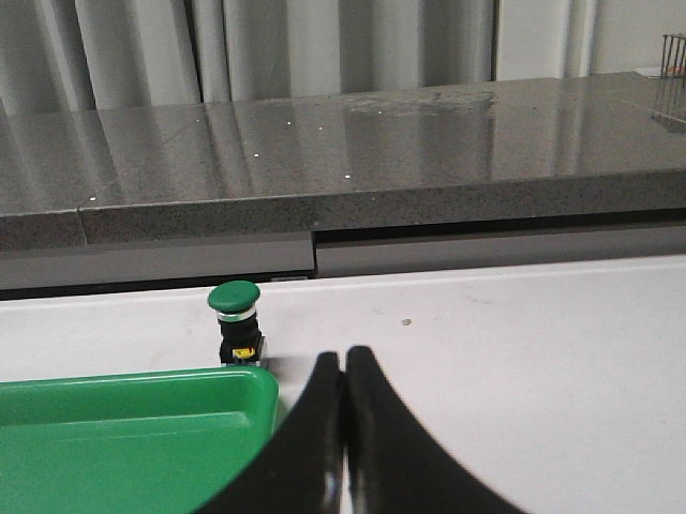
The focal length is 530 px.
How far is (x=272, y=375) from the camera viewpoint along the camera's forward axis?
1.386 feet

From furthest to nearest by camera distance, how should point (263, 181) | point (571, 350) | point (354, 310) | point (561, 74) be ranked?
1. point (561, 74)
2. point (263, 181)
3. point (354, 310)
4. point (571, 350)

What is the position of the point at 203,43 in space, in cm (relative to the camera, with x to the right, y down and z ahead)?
(-27.0, -39.9, 105.3)

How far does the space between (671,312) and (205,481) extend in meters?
0.409

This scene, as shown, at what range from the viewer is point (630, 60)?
3.546ft

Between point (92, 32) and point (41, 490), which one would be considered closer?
point (41, 490)

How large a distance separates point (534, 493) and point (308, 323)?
0.240 m

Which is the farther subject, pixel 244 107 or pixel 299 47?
pixel 299 47

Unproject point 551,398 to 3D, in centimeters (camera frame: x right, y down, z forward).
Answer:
(15.1, 11.0, 38.0)

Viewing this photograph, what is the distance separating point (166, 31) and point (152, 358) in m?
0.795

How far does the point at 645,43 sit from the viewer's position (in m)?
1.068

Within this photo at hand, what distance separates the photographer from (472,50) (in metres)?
1.081

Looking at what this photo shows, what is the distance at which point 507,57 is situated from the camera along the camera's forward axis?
3.543 feet

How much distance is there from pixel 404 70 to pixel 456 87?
0.376ft

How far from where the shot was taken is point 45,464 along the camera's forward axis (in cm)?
35.7

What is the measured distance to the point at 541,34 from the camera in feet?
3.474

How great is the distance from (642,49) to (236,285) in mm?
1049

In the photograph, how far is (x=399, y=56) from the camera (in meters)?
1.097

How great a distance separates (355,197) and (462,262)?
14.2 centimetres

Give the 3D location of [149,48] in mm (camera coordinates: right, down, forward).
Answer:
(-380, -392, 1064)

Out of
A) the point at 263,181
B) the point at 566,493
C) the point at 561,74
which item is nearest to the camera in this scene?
the point at 566,493

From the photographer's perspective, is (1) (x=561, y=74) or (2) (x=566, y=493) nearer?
(2) (x=566, y=493)

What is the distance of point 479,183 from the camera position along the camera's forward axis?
51.4 cm
